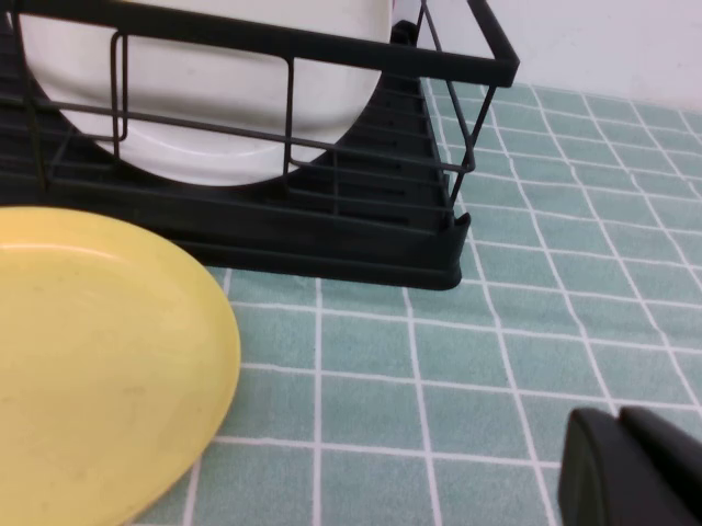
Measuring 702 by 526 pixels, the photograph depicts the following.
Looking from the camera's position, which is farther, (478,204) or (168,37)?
(478,204)

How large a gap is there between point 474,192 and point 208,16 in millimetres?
253

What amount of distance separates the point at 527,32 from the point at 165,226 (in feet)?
1.261

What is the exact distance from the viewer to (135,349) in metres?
0.313

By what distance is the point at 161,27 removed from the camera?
0.290 meters

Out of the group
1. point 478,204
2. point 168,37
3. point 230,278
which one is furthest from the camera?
point 478,204

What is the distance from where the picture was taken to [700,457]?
0.093m

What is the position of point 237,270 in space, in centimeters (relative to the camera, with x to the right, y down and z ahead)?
(-6.0, 0.0, 37.7)

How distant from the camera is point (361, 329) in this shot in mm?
363

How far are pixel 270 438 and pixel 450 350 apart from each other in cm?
11.6

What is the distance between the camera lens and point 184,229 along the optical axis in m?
0.366

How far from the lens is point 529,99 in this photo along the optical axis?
0.604 metres

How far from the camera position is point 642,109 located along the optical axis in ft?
2.081

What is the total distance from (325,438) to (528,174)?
29.6cm

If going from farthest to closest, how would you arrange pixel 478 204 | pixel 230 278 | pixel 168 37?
1. pixel 478 204
2. pixel 230 278
3. pixel 168 37

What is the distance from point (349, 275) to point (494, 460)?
13.1 cm

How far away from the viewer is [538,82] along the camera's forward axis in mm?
617

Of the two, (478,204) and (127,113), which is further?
(478,204)

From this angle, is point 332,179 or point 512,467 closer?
point 512,467

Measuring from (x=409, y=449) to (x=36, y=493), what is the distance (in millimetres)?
159

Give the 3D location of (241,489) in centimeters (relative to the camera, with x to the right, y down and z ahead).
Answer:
(-4.3, 9.3, 28.3)

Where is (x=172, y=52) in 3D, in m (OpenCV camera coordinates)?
(-0.095, -0.122, 0.373)

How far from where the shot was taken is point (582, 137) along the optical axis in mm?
571
